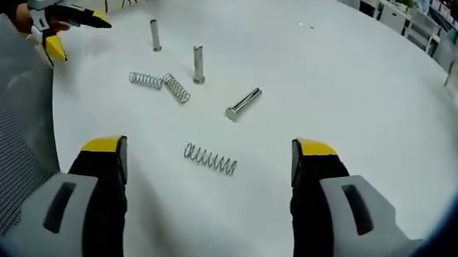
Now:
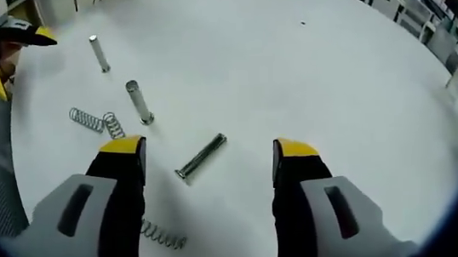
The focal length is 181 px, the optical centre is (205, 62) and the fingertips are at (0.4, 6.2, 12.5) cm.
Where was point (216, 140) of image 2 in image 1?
[255, 92]
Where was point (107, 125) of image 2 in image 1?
[166, 84]
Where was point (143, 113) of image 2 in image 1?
[199, 72]
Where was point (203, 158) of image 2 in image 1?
[247, 102]
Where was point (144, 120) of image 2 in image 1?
[197, 80]
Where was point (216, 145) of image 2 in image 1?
[255, 94]
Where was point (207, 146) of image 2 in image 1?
[249, 94]
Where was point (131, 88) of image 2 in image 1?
[196, 46]
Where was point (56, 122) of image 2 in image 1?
[112, 84]
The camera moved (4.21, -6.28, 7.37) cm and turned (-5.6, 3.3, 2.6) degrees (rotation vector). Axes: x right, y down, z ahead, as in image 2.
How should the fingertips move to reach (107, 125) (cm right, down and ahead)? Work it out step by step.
In image 1: (166, 84)
Lens distortion: too large to triangulate
Depth ≈ 17.6 cm
Right of the camera ≈ -11.1 cm
Down from the camera ≈ 7.2 cm
From the fingertips = (right, down, depth) - fingertips = (-11.1, 7.2, 17.6) - (0.4, 6.2, 12.5) = (-11.5, 1.0, 5.1) cm
Between the fingers? no
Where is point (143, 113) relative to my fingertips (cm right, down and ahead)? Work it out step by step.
In image 1: (199, 72)
Lens distortion: too large to triangulate
Depth ≈ 17.3 cm
Right of the camera ≈ -6.3 cm
Down from the camera ≈ 5.2 cm
From the fingertips = (right, down, depth) - fingertips = (-6.3, 5.2, 17.3) - (0.4, 6.2, 12.5) = (-6.7, -1.0, 4.8) cm
Between the fingers? no
